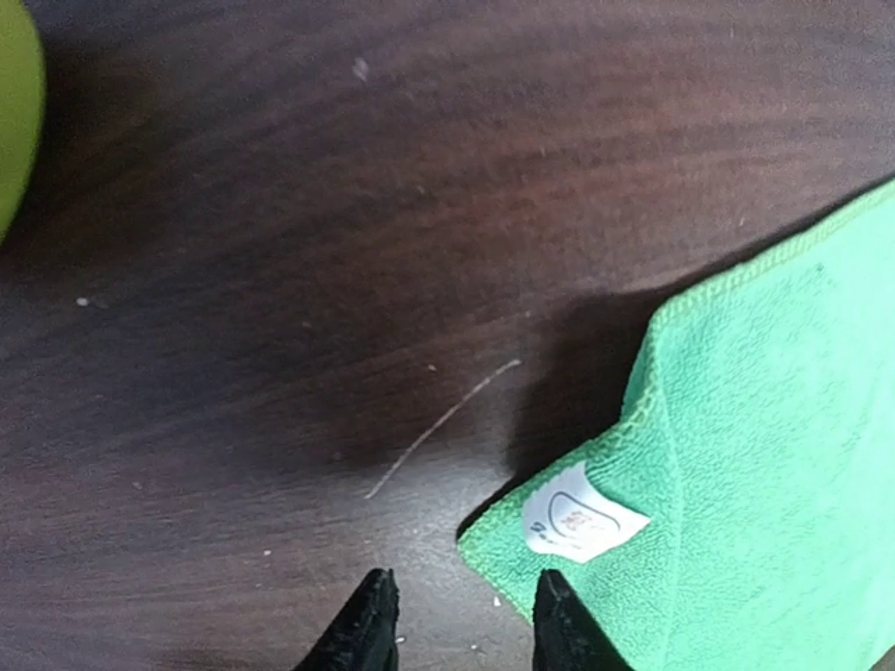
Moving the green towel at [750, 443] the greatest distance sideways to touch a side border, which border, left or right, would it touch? left
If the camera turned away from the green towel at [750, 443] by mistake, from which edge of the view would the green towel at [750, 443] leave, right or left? right
